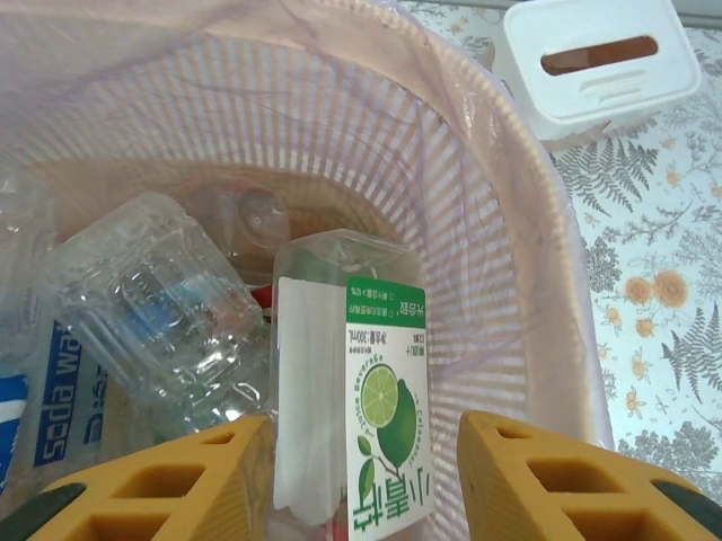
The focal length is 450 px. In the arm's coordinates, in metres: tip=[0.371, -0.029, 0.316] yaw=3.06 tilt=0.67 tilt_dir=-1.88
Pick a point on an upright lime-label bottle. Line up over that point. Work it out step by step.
Upright lime-label bottle: pixel (384, 406)
Where the gripper would land: (332, 406)
Offset right in the image ≈ 0.021 m
Offset up in the image ≈ -0.001 m
Image right, in the arm's axes = (cos(yaw), sin(yaw)) = (cos(3.06), sin(3.06)) = (-0.997, 0.082)
Image up, in the arm's axes = (-sin(yaw), cos(yaw)) = (-0.082, -0.997)
Move = offset right × image right + offset up × image up = 0.021 × (-0.997, 0.082) + (-0.001) × (-0.082, -0.997) = (-0.021, 0.003) m
Target = tip + move = (0.371, -0.029) + (-0.021, 0.003) = (0.350, -0.026) m
Length of the move = √((-0.021)² + 0.003²) = 0.021 m
Lined up to begin with (within 0.02 m)? 0.021 ≥ 0.02, so no
